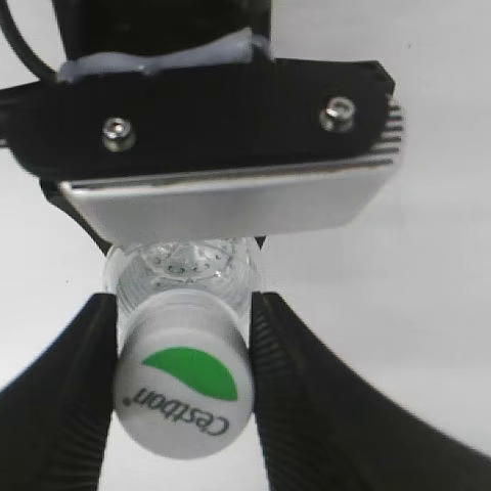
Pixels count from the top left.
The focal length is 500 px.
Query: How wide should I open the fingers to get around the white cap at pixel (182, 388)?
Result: 29 mm.
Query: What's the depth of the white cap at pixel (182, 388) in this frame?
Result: 106 mm.
